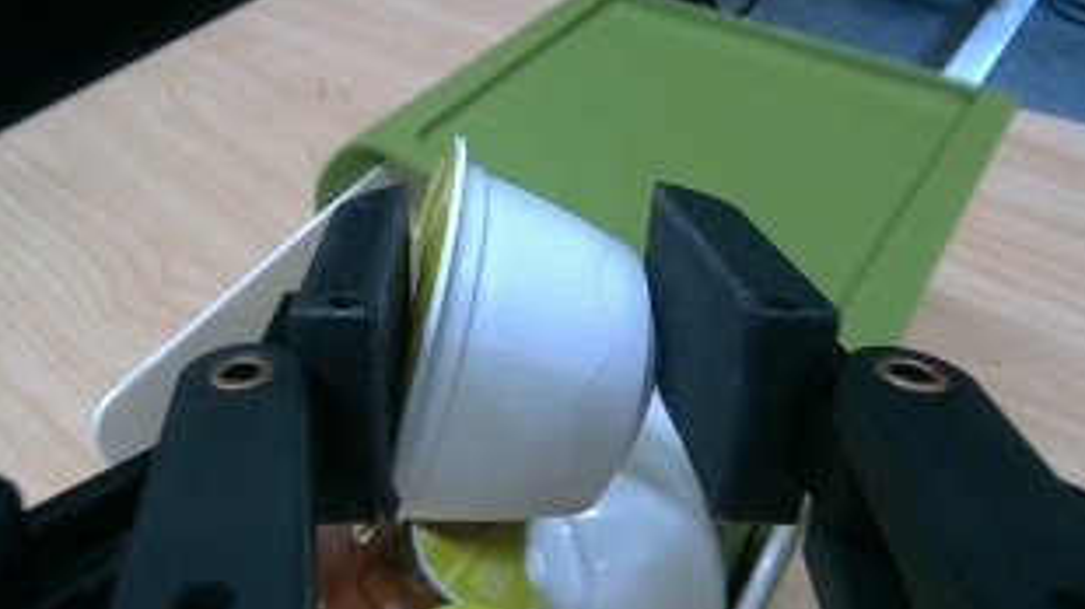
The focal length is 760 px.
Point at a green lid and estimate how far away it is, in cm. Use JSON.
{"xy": [712, 131], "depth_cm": 21.2}
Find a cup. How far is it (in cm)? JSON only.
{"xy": [526, 330], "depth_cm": 7.9}
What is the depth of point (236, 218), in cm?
38.9
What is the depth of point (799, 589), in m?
0.23
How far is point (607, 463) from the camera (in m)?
0.09
